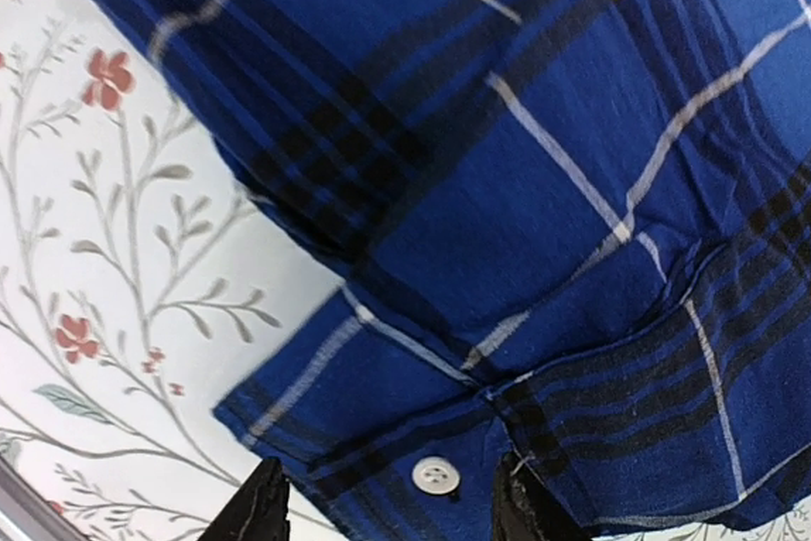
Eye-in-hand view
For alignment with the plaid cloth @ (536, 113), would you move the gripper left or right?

Right

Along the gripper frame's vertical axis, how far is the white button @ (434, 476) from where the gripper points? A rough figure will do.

2cm down

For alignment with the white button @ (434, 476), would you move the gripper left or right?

Right

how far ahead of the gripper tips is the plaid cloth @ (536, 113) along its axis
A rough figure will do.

5cm

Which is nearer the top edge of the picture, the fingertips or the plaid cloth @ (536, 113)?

The plaid cloth @ (536, 113)

